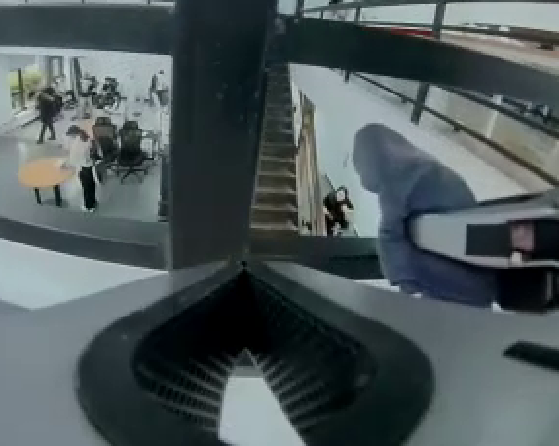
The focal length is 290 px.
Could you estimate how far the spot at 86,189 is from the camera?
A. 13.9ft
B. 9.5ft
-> A
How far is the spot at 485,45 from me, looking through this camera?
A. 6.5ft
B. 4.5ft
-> B
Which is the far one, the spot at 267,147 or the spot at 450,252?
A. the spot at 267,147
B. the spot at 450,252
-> A
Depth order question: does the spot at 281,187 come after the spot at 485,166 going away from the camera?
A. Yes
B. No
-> A
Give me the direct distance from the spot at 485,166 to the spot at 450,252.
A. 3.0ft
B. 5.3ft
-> B
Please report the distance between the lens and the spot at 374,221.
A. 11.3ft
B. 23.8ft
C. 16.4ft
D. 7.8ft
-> C
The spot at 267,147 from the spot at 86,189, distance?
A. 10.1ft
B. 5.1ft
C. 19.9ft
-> A
